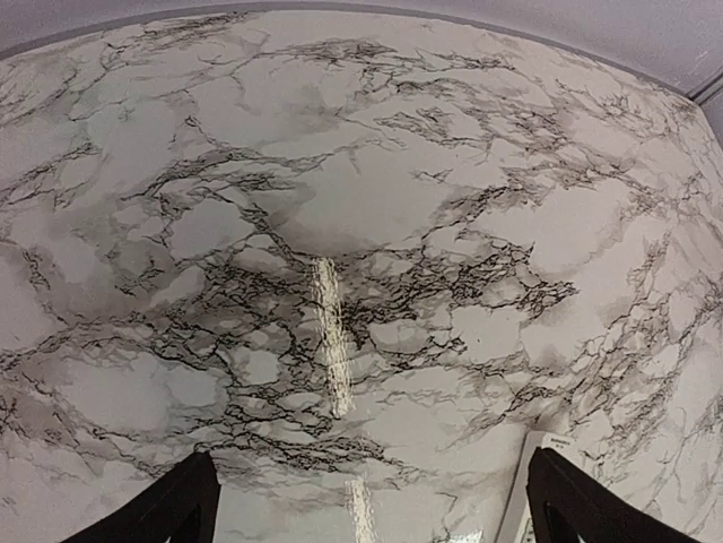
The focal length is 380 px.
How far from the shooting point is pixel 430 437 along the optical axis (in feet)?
0.76

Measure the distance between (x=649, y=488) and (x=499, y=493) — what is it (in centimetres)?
17.9

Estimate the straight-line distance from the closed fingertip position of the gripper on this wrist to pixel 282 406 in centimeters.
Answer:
13.8

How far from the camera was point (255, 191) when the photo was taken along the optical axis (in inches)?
9.99

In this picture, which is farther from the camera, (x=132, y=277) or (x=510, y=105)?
(x=510, y=105)

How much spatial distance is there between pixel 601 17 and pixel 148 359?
643 mm

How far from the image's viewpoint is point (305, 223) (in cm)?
25.5

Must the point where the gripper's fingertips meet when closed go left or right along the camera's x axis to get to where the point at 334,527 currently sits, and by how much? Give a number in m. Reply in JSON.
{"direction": "left", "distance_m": 0.022}

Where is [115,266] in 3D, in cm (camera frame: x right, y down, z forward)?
(-16.9, -0.9, 21.7)

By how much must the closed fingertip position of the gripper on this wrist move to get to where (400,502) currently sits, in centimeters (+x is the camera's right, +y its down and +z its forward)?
(1.9, 8.9, 12.2)

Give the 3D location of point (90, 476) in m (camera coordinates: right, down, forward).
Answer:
(-0.176, 0.125, 0.176)

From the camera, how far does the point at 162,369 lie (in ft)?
0.68

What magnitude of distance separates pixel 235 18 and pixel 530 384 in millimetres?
420

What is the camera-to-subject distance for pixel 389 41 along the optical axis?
0.33 metres

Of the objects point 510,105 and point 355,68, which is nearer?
point 355,68

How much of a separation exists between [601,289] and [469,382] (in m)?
0.16

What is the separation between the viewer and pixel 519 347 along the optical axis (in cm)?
26.3

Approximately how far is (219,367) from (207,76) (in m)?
0.24

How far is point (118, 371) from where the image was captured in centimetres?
20.0

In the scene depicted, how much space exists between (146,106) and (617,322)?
44.6cm

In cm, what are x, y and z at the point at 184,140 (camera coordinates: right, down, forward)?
(-13.9, -10.5, 25.3)

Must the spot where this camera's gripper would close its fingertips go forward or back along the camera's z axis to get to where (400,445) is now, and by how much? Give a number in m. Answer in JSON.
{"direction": "forward", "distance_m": 0.133}

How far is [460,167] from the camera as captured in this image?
0.977 ft

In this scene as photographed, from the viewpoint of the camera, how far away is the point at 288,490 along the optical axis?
0.20 m

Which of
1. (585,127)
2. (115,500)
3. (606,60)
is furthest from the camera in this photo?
(606,60)

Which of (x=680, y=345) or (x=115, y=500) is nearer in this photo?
(x=115, y=500)

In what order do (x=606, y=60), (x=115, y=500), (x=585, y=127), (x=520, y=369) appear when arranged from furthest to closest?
(x=606, y=60) → (x=585, y=127) → (x=520, y=369) → (x=115, y=500)
